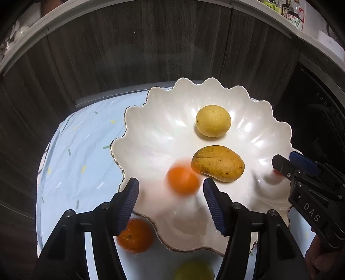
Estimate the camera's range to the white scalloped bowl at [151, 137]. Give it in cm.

20.8 cm.

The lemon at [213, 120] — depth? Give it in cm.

19.1 cm.

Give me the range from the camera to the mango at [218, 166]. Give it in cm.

16.6 cm.

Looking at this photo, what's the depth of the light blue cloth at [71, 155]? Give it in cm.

21.0 cm.

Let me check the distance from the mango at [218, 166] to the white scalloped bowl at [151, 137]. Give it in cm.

11.0 cm.

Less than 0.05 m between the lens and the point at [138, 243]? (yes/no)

No.

